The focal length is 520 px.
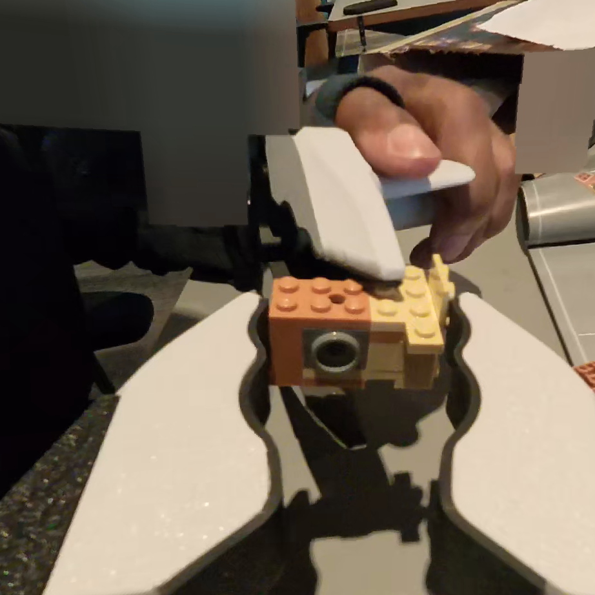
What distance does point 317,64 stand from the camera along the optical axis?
90.09 inches

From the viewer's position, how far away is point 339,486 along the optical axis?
0.22m

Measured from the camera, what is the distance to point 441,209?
0.619 ft

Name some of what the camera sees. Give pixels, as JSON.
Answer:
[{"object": "opened box", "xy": [579, 39]}]

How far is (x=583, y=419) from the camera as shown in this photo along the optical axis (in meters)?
0.08

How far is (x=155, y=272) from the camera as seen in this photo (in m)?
0.38

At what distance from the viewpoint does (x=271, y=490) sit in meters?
0.07

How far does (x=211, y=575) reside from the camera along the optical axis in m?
0.07

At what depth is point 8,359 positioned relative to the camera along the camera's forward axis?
26.6 cm
